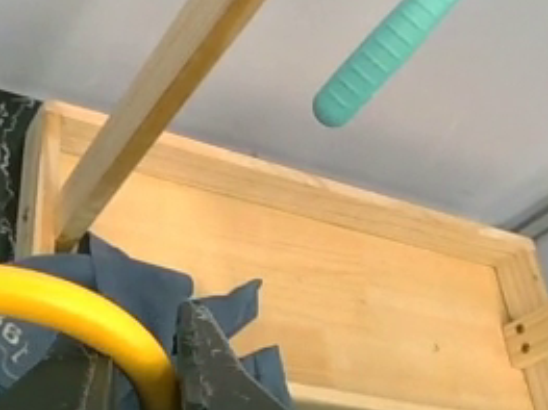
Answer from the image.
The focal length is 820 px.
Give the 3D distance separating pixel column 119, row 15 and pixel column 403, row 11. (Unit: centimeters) 43 cm
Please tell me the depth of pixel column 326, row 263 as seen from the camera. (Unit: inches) 32 in
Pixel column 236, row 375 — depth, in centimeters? 11 cm
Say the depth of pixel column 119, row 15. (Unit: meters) 0.66 m
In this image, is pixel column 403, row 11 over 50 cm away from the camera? no
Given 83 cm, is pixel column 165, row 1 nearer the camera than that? yes
